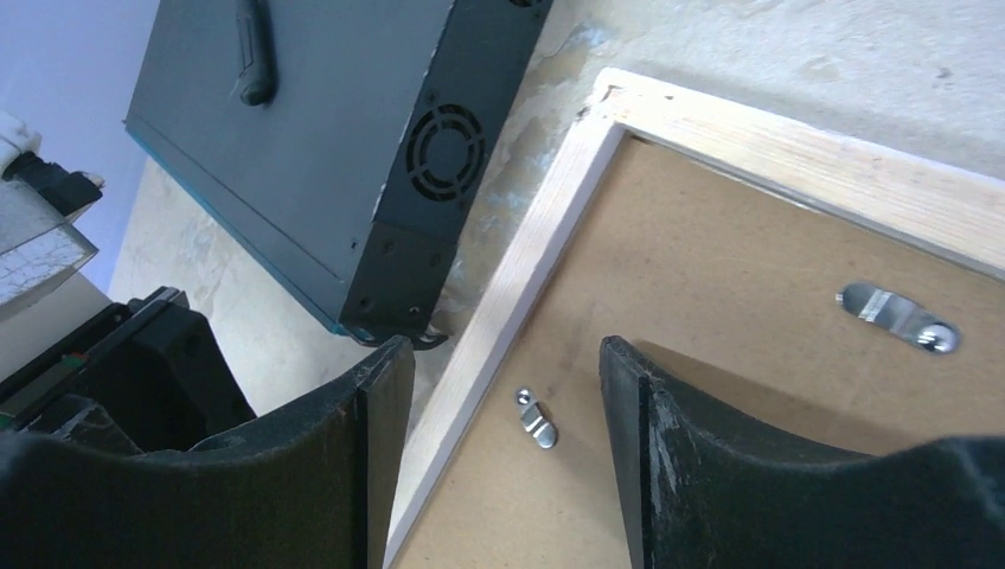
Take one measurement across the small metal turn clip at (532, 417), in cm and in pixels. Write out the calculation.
Real size ≈ 2.1 cm
Opposite edges: (517, 392), (551, 446)
Apparent size = √((551 − 517)² + (446 − 392)²) = 64 px
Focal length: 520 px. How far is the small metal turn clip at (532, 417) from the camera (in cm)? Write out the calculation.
Distance = focal length × real size ÷ apparent size = 520 × 2.1 ÷ 64 = 17.1 cm
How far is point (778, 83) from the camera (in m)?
0.144
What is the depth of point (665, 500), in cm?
8.7
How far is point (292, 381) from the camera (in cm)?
29.2
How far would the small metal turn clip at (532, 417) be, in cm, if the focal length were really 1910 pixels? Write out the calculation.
Distance = focal length × real size ÷ apparent size = 1910 × 2.1 ÷ 64 = 62.7 cm
